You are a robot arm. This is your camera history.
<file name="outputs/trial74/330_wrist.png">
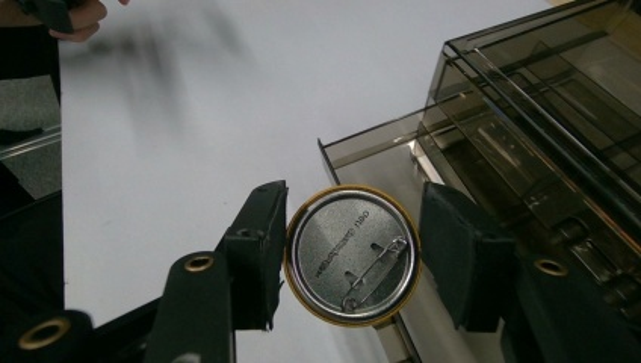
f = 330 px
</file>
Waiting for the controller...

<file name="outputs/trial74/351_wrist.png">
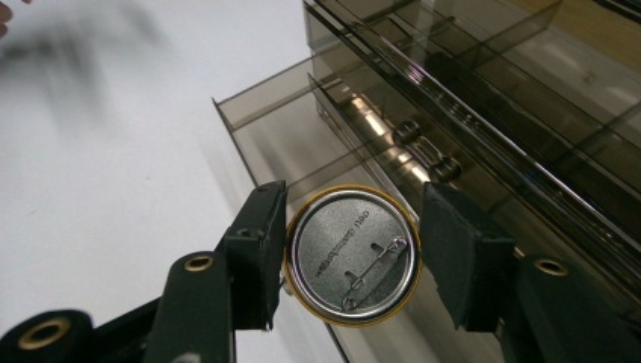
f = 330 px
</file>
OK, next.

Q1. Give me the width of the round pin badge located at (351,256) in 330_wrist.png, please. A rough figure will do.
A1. 3 cm

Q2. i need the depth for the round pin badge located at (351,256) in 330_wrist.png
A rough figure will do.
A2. 9 cm

